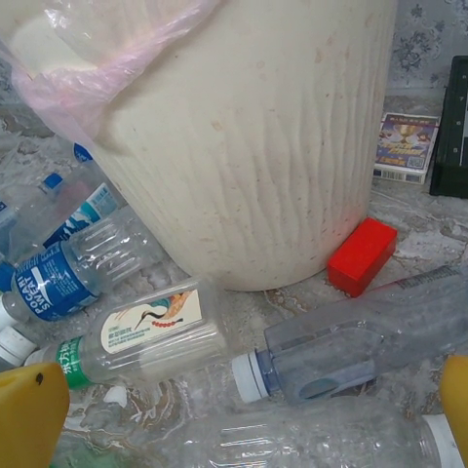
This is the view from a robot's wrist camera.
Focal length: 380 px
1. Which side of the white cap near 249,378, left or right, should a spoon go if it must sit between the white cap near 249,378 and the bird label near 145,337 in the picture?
left
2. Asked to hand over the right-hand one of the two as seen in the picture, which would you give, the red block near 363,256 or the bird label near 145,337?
the red block
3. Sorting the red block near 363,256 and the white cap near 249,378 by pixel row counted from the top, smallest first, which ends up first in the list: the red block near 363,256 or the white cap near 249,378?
the red block
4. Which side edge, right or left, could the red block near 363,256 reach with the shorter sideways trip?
right
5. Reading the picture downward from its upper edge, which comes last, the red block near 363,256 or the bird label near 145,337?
the bird label
